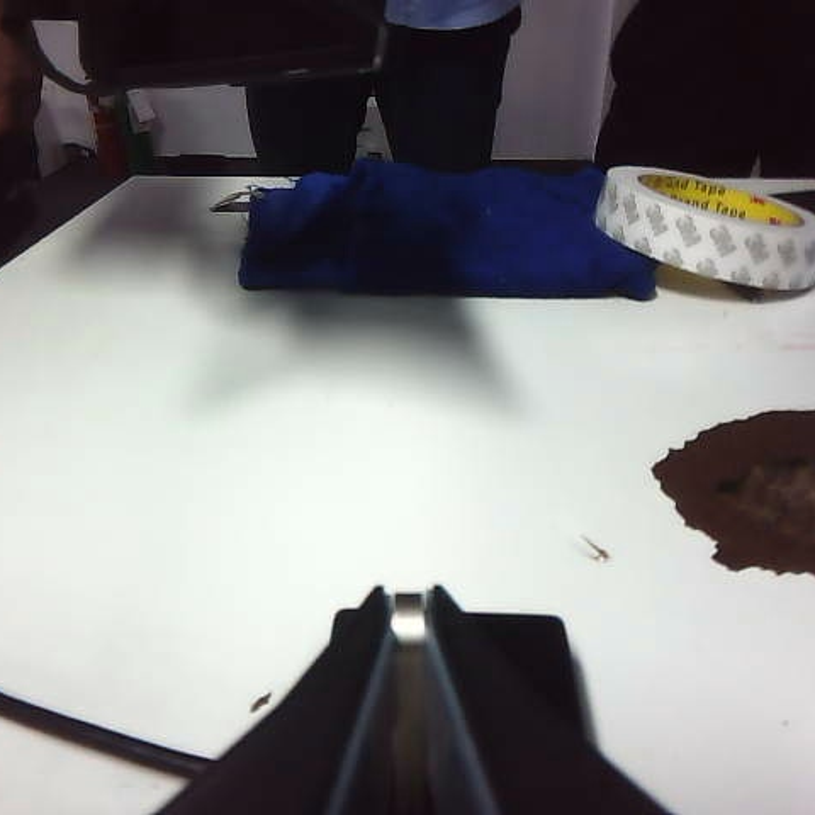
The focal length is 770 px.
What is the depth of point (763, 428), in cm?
27.9
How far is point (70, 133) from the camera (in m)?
2.620
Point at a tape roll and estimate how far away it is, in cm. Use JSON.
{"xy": [707, 228], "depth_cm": 35.8}
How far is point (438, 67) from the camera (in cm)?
80.5
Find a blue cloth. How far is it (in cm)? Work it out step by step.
Pixel: (386, 228)
Edges: (249, 224), (601, 233)
Apparent size = sqrt((601 - 249)^2 + (233 - 224)^2) = 352 px
Actual size ≈ 19.3 cm
Distance from the camera = focal length * actual size / apparent size = 770 * 19.3 / 352 = 42.2 cm
